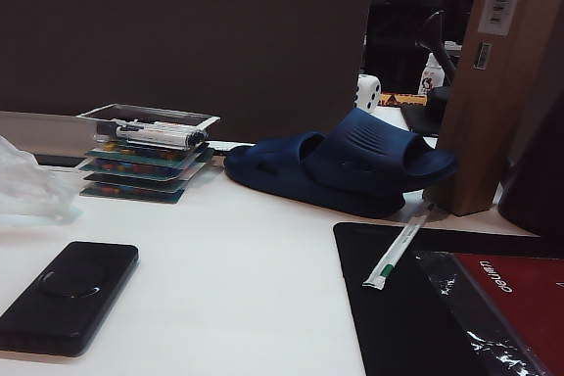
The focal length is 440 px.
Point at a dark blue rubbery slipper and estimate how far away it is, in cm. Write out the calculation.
Location: (344, 161)
Opposite edges: (323, 139), (430, 184)
Apparent size = √((430 − 323)² + (184 − 139)²) = 116 px
True size ≈ 13.9 cm
Depth = focal length × true size ÷ apparent size = 440 × 13.9 ÷ 116 = 52.7 cm
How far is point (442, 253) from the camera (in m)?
0.487
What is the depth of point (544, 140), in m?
0.543
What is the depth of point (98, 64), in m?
0.719
